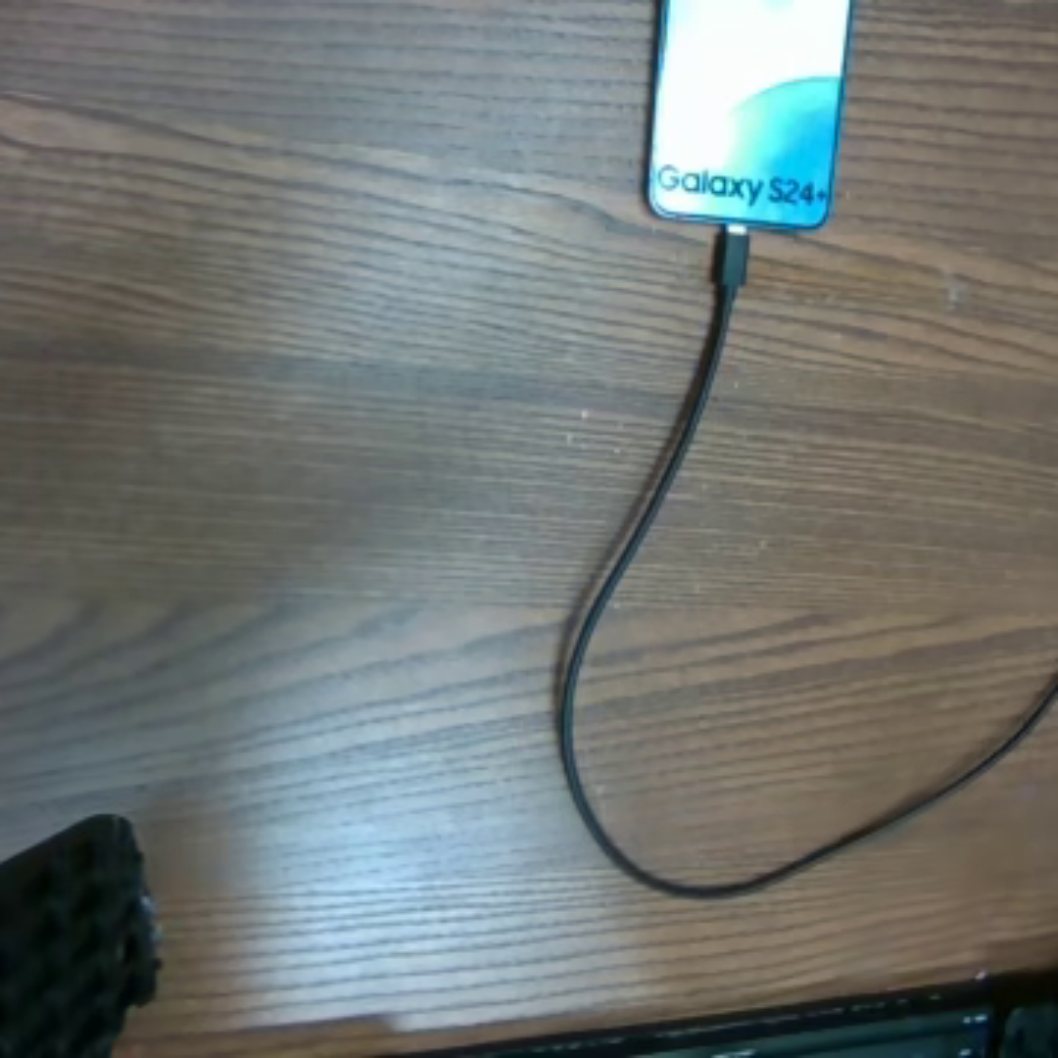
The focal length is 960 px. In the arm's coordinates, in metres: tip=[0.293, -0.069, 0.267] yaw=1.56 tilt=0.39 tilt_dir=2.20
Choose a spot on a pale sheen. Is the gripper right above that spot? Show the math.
Pale sheen: pixel (342, 853)
Going straight down, the gripper lands at: (369, 458)
Error right in the image ~ -0.017 m
Error up in the image ~ -0.162 m
Image right, in the arm's axes = (cos(yaw), sin(yaw)) = (cos(1.56), sin(1.56)) = (0.011, 1.000)
Image up, in the arm's axes = (-sin(yaw), cos(yaw)) = (-1.000, 0.011)
Move = error right * image right + error up * image up = -0.017 * (0.011, 1.000) + (-0.162) * (-1.000, 0.011) = (0.162, -0.019) m
Target = tip + move = (0.293, -0.069) + (0.162, -0.019) = (0.455, -0.088) m
Length of the move = sqrt(0.162**2 + (-0.019)**2) = 0.163 m
Lined up (within 0.02 m)? 0.163 >= 0.02, so no
